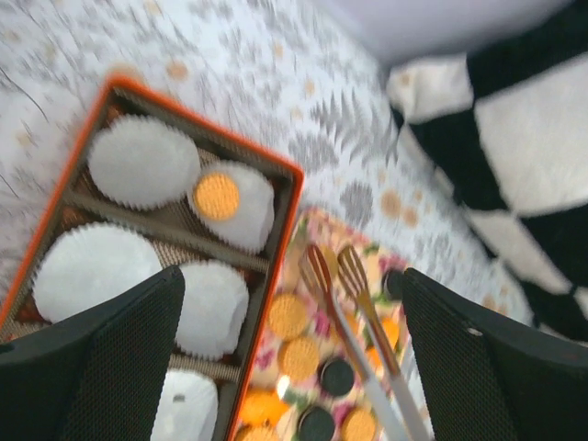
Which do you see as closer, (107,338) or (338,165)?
(107,338)

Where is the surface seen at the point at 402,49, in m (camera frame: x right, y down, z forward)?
(0.155, -0.243, 0.557)

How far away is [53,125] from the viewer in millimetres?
348

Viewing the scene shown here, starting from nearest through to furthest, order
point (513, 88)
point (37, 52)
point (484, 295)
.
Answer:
point (37, 52)
point (513, 88)
point (484, 295)

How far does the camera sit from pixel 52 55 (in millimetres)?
355

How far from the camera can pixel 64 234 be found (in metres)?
0.33

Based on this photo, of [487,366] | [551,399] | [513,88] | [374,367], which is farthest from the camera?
[374,367]

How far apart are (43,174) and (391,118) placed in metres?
0.44

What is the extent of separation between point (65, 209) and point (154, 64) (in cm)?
17.2

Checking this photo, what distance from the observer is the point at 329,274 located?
47.0 centimetres

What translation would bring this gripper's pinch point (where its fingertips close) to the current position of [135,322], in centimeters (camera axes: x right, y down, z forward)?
(-4.2, 0.7, -4.3)

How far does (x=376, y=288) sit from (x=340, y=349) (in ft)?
0.31

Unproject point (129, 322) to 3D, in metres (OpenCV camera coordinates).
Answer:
(-0.042, 0.026, 0.101)

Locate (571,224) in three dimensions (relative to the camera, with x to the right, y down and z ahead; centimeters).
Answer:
(33.0, 0.5, 45.9)

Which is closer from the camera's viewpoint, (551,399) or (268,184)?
(551,399)

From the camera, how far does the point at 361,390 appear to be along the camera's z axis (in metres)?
0.48

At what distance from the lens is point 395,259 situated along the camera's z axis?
1.737ft

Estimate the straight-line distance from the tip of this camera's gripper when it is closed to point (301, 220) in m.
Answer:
0.32

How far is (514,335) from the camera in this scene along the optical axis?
84 mm

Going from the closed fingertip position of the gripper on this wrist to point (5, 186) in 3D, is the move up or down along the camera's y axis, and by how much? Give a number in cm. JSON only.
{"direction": "up", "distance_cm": 4.8}

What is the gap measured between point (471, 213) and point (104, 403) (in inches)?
21.83

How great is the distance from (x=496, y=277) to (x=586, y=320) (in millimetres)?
140

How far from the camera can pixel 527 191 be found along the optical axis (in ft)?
1.51

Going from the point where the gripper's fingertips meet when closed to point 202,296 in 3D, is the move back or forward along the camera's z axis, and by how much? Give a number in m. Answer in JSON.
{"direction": "forward", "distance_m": 0.237}

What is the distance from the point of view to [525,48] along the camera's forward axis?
0.43 meters

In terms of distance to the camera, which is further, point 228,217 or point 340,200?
point 340,200

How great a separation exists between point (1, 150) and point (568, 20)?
0.56 m
